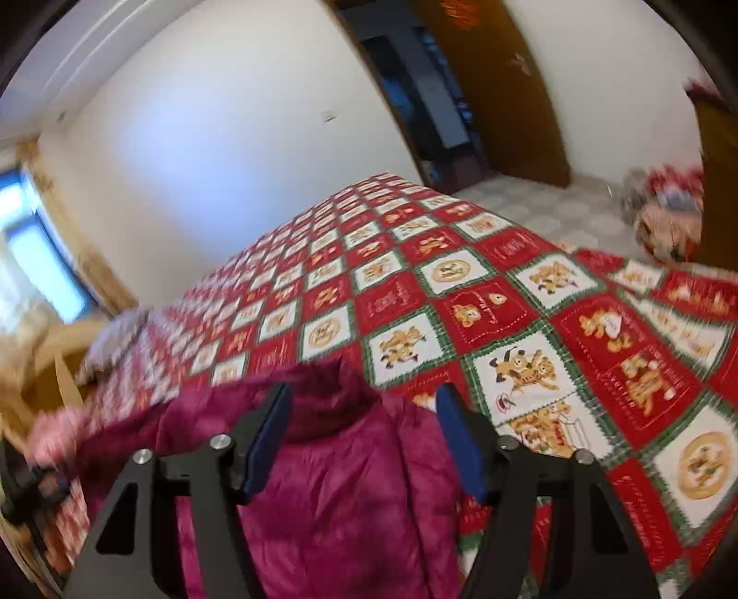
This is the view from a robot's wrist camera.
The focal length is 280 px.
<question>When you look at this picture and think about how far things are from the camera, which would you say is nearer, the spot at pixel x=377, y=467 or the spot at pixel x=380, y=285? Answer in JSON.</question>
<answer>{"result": "spot at pixel x=377, y=467"}</answer>
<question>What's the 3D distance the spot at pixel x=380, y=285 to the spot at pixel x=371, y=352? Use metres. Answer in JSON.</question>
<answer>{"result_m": 0.133}</answer>
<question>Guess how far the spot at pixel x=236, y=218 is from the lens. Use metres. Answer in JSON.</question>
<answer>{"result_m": 1.942}</answer>
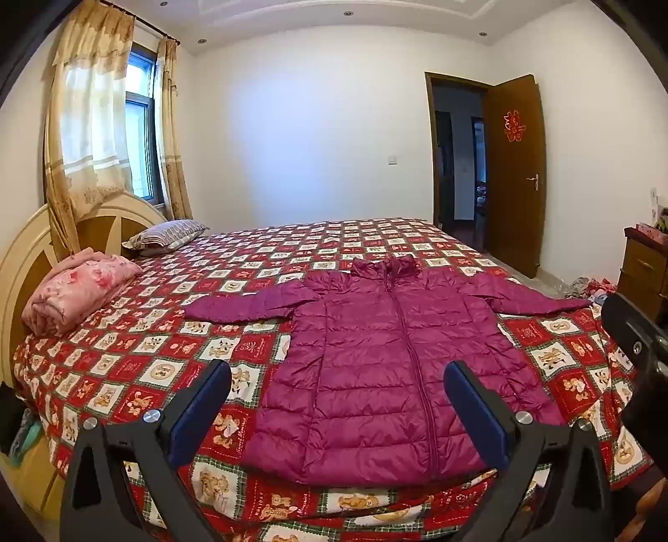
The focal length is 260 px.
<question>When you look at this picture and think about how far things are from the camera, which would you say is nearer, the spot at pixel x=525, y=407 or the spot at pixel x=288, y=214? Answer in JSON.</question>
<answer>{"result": "spot at pixel x=525, y=407"}</answer>
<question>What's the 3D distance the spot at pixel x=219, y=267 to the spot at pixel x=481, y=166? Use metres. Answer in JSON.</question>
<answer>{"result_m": 4.464}</answer>
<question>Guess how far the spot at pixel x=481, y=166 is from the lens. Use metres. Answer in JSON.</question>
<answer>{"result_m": 3.612}</answer>
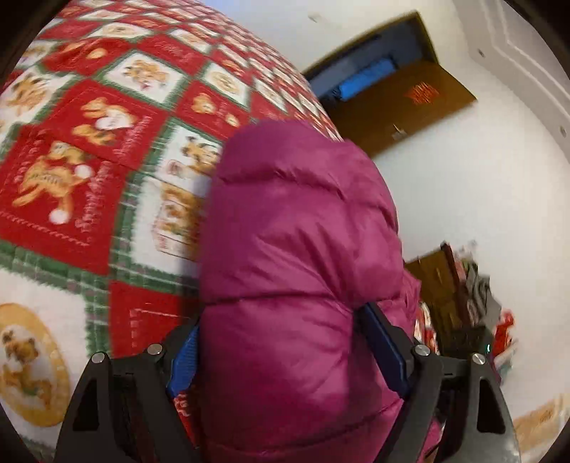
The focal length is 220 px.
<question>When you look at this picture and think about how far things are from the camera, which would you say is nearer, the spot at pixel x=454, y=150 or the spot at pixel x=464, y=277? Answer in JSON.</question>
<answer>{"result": "spot at pixel x=464, y=277"}</answer>
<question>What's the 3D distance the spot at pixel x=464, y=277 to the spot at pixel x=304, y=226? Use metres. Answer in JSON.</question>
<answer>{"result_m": 1.397}</answer>
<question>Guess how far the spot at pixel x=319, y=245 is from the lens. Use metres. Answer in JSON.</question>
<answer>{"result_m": 0.095}</answer>
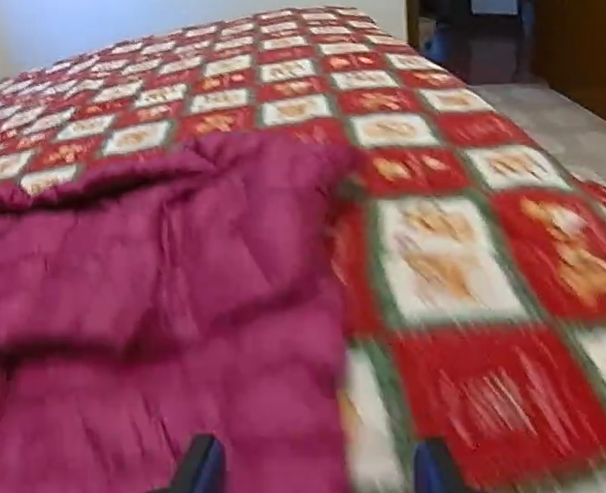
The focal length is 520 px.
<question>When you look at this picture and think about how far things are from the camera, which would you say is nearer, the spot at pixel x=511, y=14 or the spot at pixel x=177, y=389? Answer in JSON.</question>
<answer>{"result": "spot at pixel x=177, y=389"}</answer>
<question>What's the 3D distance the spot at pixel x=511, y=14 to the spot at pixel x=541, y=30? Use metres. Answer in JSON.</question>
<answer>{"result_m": 1.550}</answer>
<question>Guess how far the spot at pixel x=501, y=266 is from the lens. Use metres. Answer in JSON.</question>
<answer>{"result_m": 0.321}</answer>
